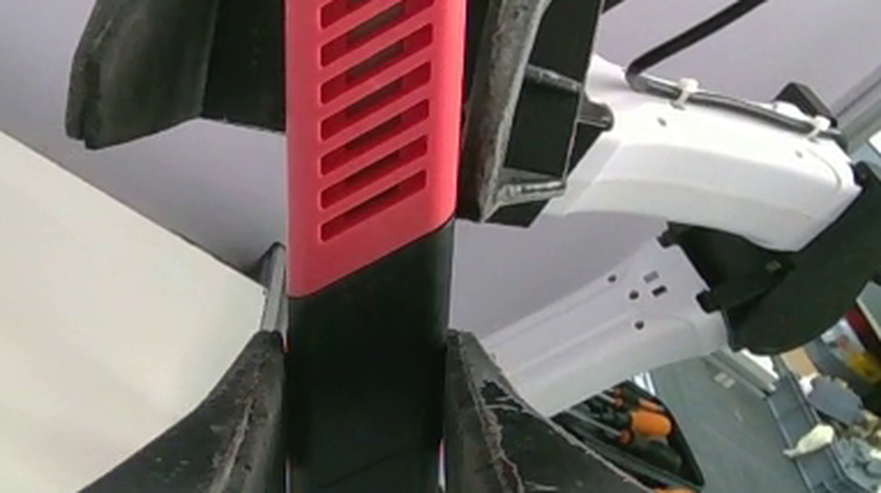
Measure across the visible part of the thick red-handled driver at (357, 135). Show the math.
True span ≈ 2.3 cm
Edges: (289, 135), (457, 135)
Span in the image = 457 - 289 = 168 px
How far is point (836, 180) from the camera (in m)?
0.430
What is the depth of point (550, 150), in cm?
19.5
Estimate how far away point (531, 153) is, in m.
0.193
